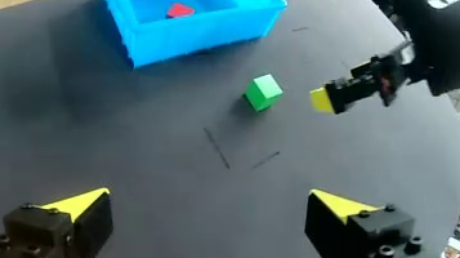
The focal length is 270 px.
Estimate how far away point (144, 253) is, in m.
0.21
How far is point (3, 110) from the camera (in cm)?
24.2
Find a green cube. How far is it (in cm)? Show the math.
Pixel: (263, 92)
Edge pixels: (250, 101), (276, 82)
Apparent size = sqrt((276 - 250)^2 + (101 - 82)^2) = 32 px
Actual size ≈ 4.0 cm
Distance = focal length * actual size / apparent size = 270 * 4.0 / 32 = 33.8 cm
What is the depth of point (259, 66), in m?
0.38
